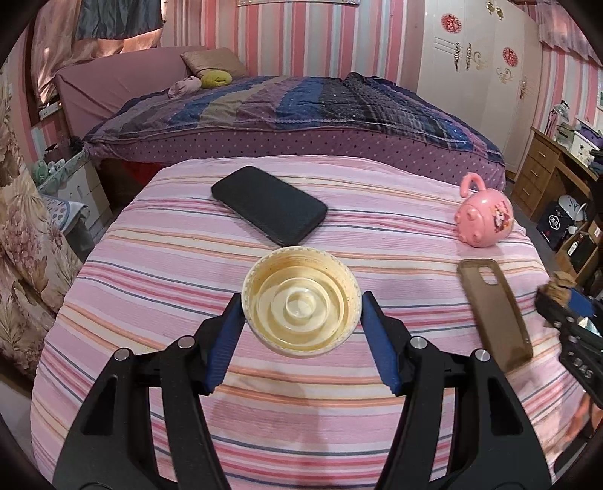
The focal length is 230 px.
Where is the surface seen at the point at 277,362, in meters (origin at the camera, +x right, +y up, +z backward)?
(-0.018, -0.095, -0.162)

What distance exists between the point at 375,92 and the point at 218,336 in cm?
150.3

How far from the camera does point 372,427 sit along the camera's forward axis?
0.12 meters

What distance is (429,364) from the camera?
2.38 inches

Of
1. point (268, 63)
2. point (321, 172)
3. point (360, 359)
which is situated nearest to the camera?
point (360, 359)

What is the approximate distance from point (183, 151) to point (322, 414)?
943 mm

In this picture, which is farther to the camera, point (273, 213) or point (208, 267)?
point (273, 213)

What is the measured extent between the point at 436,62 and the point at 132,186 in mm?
2445

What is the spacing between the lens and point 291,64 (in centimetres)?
203.3

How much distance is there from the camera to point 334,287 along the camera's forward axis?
12.9cm

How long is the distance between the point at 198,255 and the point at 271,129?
2.033 feet

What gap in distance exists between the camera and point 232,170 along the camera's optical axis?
351 mm

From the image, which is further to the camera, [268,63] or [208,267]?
[268,63]

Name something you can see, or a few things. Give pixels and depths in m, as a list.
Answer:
- black phone (269,205): 0.277 m
- striped cloth (150,264): 0.219 m

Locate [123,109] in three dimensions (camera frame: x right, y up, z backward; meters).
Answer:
(-1.118, 0.819, -0.965)

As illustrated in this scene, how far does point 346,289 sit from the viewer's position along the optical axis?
0.12 meters

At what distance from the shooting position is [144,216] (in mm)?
277

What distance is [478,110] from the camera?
1502 millimetres
